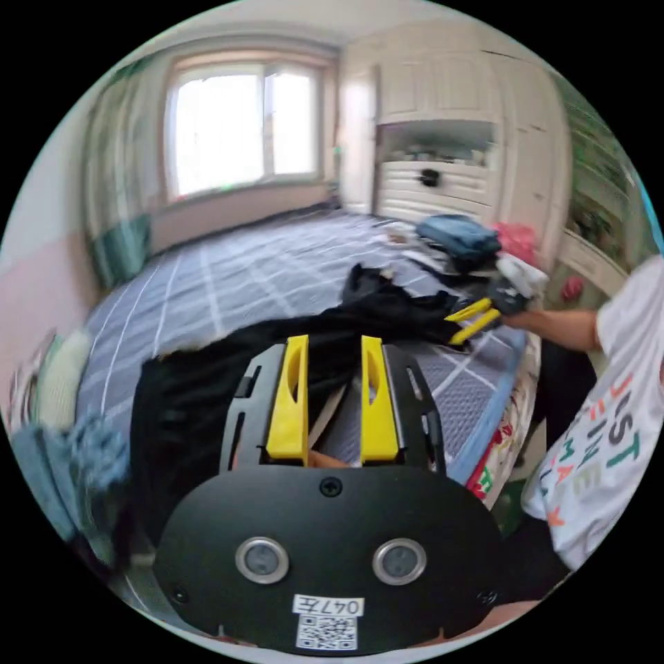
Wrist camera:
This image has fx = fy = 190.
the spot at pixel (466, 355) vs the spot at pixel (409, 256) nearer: spot at pixel (466, 355)
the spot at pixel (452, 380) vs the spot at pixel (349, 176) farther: spot at pixel (349, 176)
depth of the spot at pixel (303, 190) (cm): 179.1
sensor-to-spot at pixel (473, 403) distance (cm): 30.1
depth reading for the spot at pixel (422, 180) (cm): 113.1
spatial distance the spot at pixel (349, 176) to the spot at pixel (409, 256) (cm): 153.9
